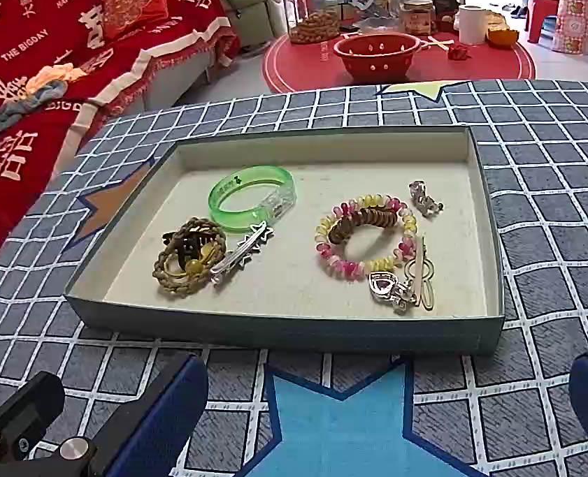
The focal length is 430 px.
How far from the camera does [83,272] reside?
0.982 ft

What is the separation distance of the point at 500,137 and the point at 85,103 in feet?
3.989

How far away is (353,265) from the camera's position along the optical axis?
277 mm

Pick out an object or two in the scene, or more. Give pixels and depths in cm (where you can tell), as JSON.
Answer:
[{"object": "checked blue-grey counter", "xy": [573, 203], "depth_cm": 29.0}, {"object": "silver hair clip", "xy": [241, 250], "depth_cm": 30.9}, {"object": "brown beaded bracelet", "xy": [189, 257]}, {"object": "green bangle", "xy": [252, 193]}, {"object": "shallow box lid", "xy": [286, 329], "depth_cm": 23.1}]

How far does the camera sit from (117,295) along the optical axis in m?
0.316

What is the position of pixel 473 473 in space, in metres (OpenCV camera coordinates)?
(0.080, 0.113, 0.170)

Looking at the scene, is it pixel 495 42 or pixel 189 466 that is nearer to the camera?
pixel 189 466

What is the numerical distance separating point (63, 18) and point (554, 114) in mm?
2182

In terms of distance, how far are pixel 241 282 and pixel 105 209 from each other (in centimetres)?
21.2

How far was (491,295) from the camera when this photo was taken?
0.777 ft

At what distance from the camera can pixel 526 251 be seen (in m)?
0.264

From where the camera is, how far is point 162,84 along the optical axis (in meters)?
1.641

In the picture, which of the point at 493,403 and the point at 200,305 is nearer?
the point at 493,403

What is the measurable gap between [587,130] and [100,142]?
625mm

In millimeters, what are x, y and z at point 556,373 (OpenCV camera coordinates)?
(139, 76, 193)

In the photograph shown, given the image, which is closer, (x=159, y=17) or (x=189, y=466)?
(x=189, y=466)

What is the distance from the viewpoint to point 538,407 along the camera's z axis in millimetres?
183

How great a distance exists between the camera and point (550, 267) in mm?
247
